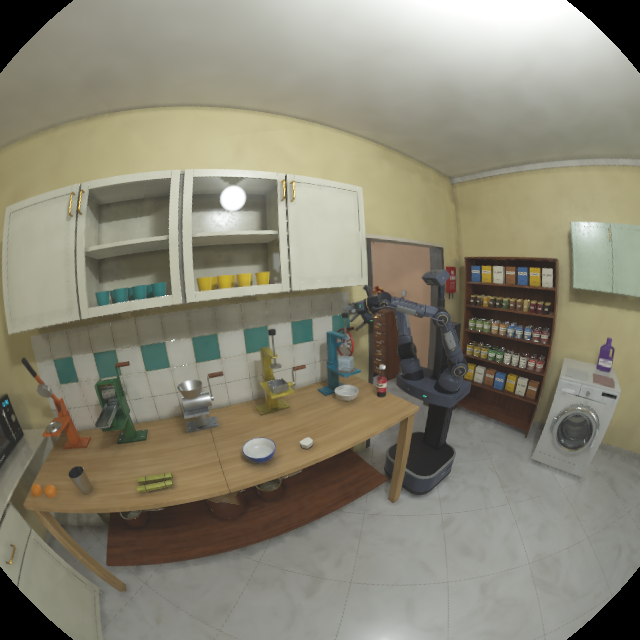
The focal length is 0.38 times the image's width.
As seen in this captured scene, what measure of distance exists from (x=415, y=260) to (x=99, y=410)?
140.96 inches

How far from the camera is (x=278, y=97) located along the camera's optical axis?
3.385 feet

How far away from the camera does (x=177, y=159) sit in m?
0.99

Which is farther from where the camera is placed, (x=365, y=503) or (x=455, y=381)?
(x=365, y=503)

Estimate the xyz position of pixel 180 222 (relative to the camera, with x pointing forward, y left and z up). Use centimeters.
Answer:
(85.9, 59.2, 41.4)

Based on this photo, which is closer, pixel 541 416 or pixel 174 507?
pixel 174 507

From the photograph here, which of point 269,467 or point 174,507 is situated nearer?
point 269,467

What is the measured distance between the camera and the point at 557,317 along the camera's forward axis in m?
1.54

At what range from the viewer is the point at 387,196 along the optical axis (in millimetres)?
1788

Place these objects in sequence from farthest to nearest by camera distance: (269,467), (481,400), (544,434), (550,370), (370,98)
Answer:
1. (481,400)
2. (550,370)
3. (544,434)
4. (370,98)
5. (269,467)

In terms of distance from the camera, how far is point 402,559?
2.910 feet

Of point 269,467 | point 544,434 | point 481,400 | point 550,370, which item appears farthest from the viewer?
point 481,400

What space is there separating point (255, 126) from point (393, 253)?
266.6 cm

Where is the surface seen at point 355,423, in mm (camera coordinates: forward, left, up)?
(1145, -179, -523)

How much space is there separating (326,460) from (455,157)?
9.644 ft

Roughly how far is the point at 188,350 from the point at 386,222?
1696 mm

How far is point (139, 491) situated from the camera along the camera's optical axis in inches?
23.01

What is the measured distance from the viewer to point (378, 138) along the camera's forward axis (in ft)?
5.20

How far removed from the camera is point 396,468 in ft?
4.34

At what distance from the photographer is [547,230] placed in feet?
4.89

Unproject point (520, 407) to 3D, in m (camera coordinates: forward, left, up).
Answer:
(1.912, -2.202, -0.961)

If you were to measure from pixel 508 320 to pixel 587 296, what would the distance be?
938mm

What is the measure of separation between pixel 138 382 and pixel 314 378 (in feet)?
3.72
